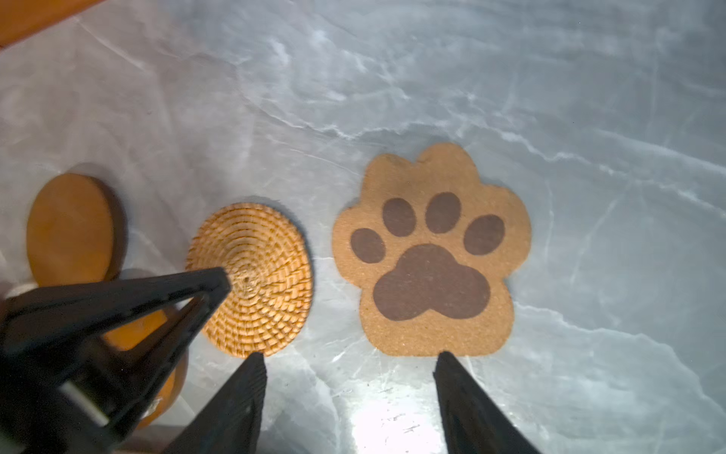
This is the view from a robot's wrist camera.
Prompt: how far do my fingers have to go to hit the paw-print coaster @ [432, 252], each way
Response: right by 0.049 m, up by 0.001 m, forward by 0.069 m

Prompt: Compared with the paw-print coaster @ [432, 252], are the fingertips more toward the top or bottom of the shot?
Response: bottom

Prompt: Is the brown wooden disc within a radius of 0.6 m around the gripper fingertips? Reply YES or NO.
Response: YES

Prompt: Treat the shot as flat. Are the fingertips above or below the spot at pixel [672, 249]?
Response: below

